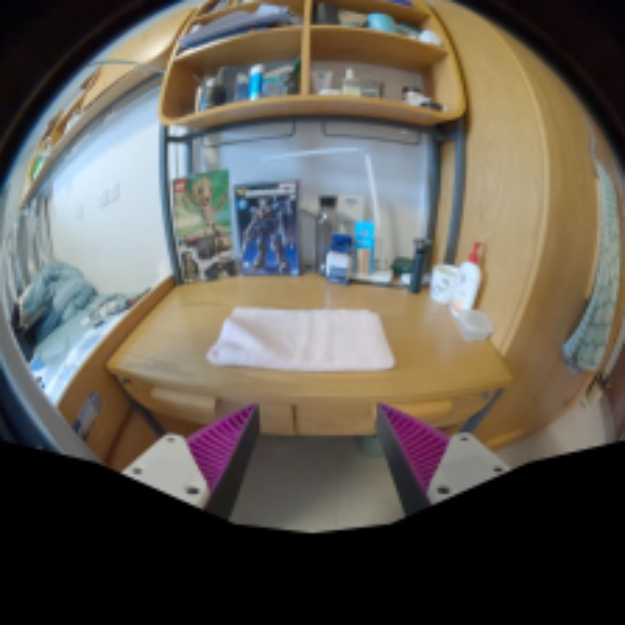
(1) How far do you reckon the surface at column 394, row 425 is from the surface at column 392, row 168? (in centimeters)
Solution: 86.9 cm
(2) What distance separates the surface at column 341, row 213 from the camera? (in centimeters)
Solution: 78.0 cm
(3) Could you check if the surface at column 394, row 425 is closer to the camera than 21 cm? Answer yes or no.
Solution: yes
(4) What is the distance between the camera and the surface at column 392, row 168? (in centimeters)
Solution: 72.8 cm
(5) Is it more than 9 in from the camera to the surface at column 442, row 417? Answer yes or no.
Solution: yes
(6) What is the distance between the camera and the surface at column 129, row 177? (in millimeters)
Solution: 742 mm
